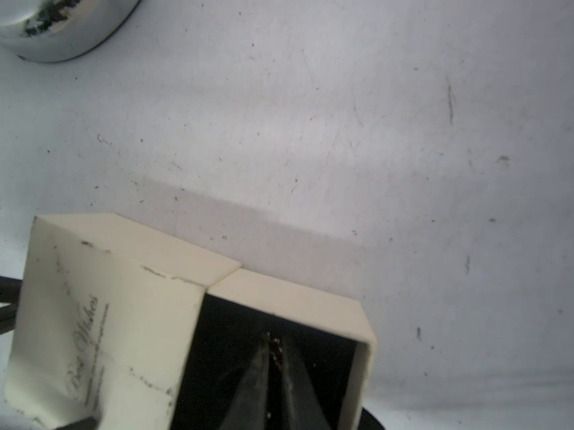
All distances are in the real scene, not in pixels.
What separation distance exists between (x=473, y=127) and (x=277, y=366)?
0.114 metres

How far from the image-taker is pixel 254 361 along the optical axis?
0.078 meters

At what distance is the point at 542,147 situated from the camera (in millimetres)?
94

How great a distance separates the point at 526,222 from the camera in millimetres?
95

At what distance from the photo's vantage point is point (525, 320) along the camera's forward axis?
9.6 cm

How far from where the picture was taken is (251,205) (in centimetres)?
11.3

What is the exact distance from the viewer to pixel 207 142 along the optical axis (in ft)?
0.381

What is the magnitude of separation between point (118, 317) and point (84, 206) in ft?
0.258

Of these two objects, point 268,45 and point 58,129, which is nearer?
point 268,45

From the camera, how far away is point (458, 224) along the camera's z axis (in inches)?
3.90

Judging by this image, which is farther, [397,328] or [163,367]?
[397,328]

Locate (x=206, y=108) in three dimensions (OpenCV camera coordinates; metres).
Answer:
(-0.040, -0.049, 0.116)

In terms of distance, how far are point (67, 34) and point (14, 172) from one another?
8.5 cm

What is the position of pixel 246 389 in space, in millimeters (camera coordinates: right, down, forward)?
(-12, 46, 67)

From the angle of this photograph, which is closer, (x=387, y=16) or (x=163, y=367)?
(x=163, y=367)

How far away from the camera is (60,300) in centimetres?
8.9

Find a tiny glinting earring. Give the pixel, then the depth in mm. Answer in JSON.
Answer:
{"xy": [276, 350], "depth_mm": 93}

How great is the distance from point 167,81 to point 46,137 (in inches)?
3.28
